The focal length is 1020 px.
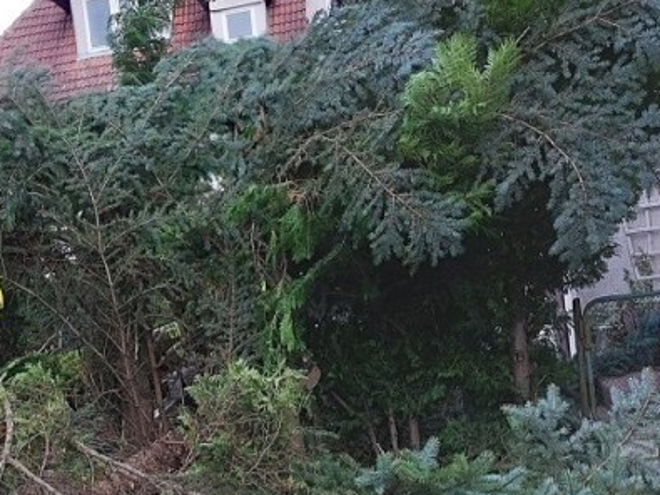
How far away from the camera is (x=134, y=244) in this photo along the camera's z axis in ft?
17.0

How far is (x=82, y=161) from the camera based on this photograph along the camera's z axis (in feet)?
16.8

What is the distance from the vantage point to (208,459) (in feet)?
13.6

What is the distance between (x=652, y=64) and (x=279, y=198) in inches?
72.7

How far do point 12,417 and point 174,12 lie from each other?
352 centimetres

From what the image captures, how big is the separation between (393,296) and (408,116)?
1286 mm

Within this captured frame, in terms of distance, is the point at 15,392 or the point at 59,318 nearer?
the point at 15,392

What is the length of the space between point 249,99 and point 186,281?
970 millimetres

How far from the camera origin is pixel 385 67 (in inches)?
195

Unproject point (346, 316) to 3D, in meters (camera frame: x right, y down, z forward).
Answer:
(0.09, 0.38, 5.63)

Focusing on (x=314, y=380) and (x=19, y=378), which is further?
(x=314, y=380)

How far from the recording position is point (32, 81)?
5338 mm

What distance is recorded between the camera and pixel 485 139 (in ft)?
15.6

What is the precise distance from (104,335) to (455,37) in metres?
2.34

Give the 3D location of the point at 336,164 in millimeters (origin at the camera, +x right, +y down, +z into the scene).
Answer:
(25, -377, 4766)

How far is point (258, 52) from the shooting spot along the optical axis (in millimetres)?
5346

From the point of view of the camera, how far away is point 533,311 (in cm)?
592

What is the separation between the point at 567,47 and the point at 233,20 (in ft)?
51.2

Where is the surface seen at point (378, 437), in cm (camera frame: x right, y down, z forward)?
(28, 109, 585)

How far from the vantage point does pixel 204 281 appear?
522 cm

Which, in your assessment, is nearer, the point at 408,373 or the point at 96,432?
the point at 96,432
